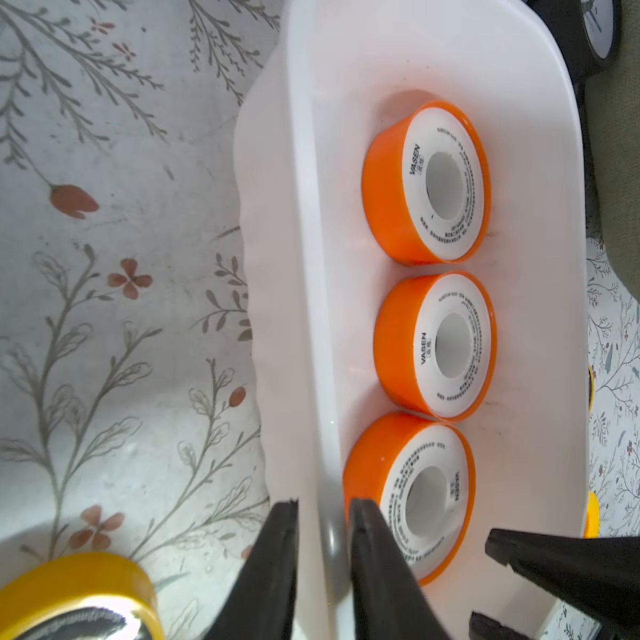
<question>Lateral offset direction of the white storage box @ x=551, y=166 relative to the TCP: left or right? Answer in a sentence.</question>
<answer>For alignment with the white storage box @ x=551, y=166, the direction of travel is right.</answer>
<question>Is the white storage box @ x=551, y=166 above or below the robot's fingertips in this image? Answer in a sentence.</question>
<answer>The white storage box @ x=551, y=166 appears above the robot's fingertips in the image.</answer>
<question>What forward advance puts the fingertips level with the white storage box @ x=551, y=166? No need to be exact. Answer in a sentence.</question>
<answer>The approach depth from the fingertips to the white storage box @ x=551, y=166 is about 120 millimetres.</answer>
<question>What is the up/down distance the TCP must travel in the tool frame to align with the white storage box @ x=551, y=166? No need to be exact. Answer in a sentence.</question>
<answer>To bring the jaws onto the white storage box @ x=551, y=166 vertically in the wrist view, the gripper should travel 71 millimetres up.</answer>
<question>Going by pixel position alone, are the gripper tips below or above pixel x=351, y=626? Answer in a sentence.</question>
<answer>The gripper tips appear above pixel x=351, y=626 in the image.</answer>
